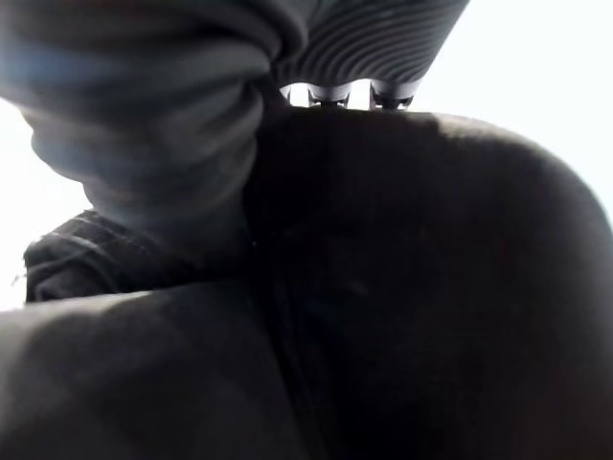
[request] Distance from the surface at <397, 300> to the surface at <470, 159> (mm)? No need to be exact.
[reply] 47 mm
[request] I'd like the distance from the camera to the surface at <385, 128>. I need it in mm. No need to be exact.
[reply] 86 mm
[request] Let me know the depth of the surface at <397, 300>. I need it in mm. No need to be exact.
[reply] 70 mm
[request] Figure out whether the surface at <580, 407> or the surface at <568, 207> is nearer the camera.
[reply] the surface at <580, 407>
